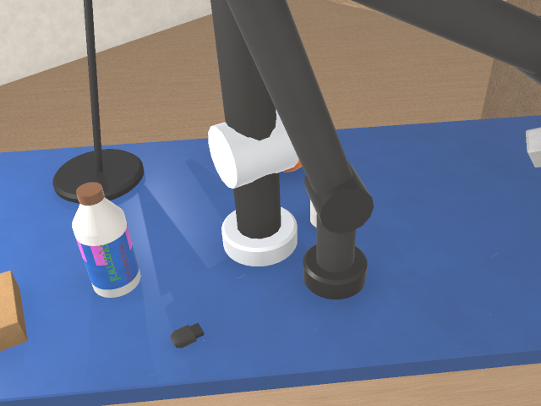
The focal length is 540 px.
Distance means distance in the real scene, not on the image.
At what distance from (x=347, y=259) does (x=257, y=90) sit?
236 millimetres

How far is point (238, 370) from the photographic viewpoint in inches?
24.33

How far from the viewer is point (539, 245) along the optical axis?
29.82 inches

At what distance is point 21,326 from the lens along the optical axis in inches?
25.86

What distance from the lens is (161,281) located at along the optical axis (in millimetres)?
737

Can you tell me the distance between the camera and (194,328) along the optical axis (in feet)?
2.157

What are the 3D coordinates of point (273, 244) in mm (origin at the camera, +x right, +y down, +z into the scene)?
(4, 57, 733)

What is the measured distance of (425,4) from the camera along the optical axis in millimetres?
466

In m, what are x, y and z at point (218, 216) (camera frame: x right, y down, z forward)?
(-0.081, 0.022, 0.843)

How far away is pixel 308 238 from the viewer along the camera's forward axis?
2.599 feet

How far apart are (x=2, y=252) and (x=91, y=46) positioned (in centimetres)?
32.8

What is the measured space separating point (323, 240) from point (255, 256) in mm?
115

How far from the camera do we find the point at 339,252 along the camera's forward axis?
26.15 inches

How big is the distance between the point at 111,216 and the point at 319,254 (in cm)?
26.2

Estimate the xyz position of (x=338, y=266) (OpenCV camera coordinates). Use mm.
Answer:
(86, 81, 679)

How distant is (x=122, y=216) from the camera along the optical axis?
677 mm

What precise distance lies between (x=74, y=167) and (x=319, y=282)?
0.505 meters
